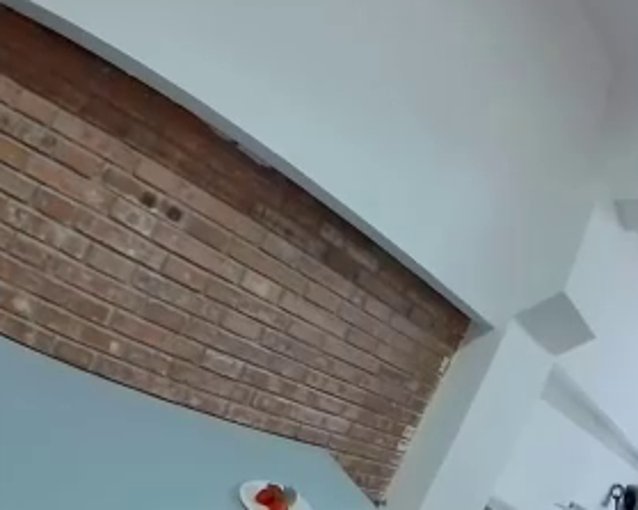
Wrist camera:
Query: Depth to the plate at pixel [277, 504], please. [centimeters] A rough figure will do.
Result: 54 cm
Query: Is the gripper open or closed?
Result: No gripper can be seen in the photo, so it isn't possible to tell.
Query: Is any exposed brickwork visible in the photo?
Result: Yes, exposed brickwork is visible.
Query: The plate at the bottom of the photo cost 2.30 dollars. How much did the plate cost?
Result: 2.30 dollars
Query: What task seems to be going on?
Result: Unclear; no action is visible.
